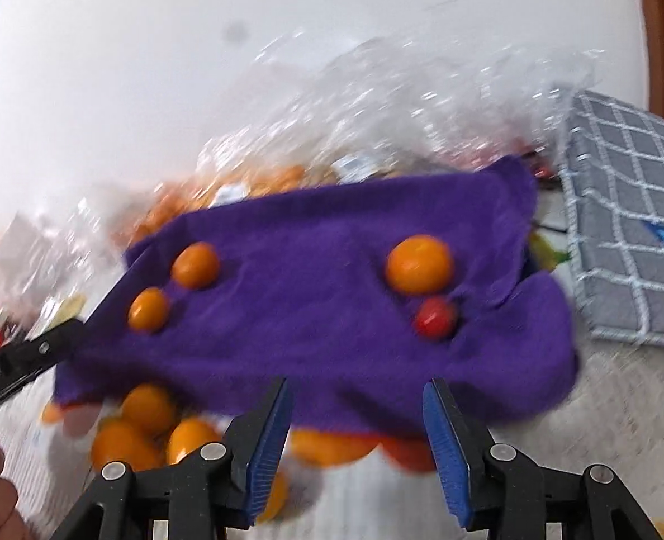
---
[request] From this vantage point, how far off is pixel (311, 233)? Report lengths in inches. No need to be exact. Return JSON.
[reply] {"estimate_in": 12}
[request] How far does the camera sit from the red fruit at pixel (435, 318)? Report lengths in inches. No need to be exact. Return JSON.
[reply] {"estimate_in": 7}
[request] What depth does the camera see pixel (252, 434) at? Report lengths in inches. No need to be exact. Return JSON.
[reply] {"estimate_in": 3}
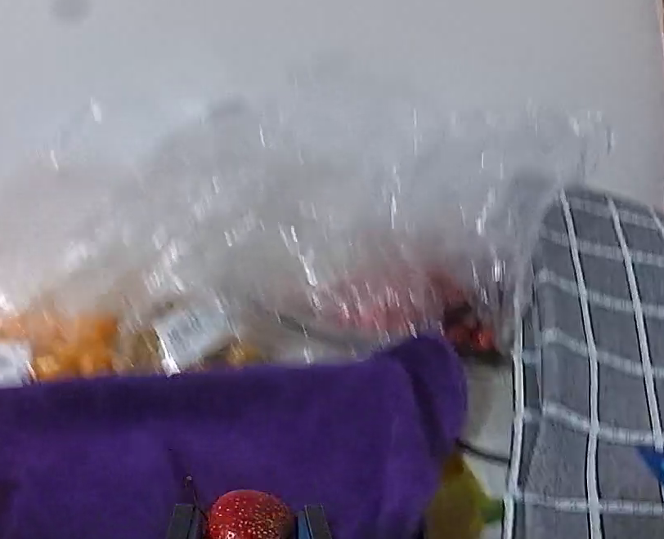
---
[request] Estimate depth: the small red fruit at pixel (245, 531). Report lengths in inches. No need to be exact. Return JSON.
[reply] {"estimate_in": 4}
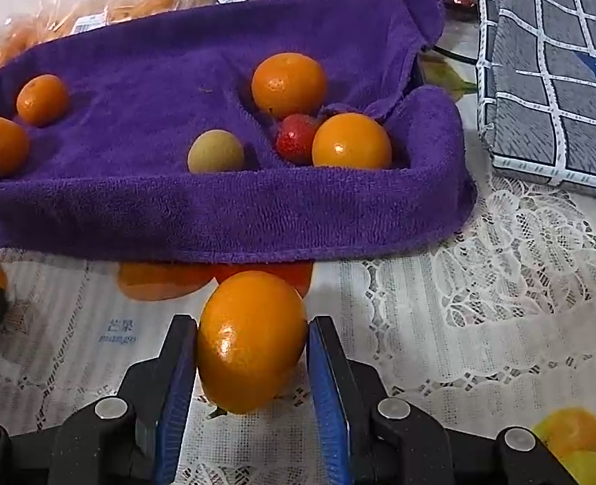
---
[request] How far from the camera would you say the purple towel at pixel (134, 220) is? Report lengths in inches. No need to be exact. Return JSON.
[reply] {"estimate_in": 6}
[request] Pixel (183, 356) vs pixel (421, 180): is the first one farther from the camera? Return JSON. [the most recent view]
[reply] {"estimate": false}
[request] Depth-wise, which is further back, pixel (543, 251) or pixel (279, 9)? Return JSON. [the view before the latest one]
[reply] {"estimate": "pixel (279, 9)"}
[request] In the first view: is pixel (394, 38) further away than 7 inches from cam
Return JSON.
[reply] {"estimate": true}
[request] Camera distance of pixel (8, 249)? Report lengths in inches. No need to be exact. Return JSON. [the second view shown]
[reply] {"estimate_in": 14}
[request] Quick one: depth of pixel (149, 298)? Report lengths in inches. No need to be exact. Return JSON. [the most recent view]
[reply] {"estimate_in": 6}
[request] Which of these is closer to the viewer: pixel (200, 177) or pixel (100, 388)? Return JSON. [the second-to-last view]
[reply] {"estimate": "pixel (100, 388)"}
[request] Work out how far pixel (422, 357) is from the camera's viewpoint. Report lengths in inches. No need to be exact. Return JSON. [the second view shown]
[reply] {"estimate_in": 10}
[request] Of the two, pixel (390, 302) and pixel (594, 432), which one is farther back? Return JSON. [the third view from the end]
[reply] {"estimate": "pixel (390, 302)"}
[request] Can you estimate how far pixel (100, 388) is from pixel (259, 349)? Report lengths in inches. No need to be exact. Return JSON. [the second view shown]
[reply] {"estimate_in": 4}
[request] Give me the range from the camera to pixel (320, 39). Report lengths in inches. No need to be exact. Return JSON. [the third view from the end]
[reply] {"estimate_in": 15}
